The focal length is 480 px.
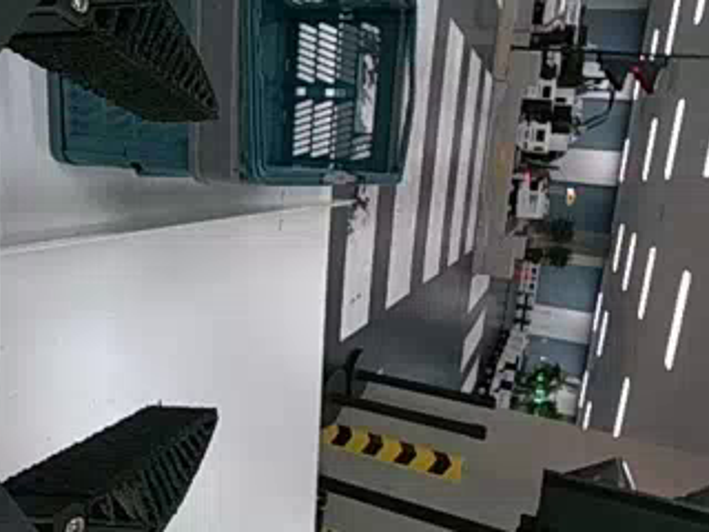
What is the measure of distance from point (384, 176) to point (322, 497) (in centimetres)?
259.4

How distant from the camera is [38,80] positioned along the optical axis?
344 mm

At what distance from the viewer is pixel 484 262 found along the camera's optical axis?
22.027 feet

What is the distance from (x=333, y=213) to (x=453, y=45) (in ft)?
8.037

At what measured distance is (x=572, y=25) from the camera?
7.811 m

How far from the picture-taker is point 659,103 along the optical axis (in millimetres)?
8819

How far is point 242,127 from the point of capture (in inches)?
11.34

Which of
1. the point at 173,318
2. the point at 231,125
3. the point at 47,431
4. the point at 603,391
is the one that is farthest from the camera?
the point at 603,391

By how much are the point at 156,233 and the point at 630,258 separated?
1093.8 cm

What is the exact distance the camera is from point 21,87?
1.096 feet

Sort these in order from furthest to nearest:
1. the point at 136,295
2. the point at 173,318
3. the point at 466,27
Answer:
the point at 466,27 > the point at 173,318 > the point at 136,295

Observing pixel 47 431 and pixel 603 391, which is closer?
pixel 47 431

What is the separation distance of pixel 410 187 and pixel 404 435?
1.773 meters

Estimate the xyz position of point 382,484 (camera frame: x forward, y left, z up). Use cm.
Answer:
(266.6, -15.9, -121.6)

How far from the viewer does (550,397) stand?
33.724 feet

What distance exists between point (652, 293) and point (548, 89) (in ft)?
12.982

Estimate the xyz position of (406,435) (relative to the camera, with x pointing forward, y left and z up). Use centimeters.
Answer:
(273.9, -30.3, -97.3)

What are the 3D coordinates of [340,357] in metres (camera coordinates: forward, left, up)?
(2.835, 0.077, -0.538)

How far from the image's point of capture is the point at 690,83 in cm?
671.5

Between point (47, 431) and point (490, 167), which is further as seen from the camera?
point (490, 167)

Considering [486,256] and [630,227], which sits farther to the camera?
[630,227]

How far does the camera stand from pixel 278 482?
2.374 feet

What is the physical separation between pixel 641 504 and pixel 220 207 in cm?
170.8
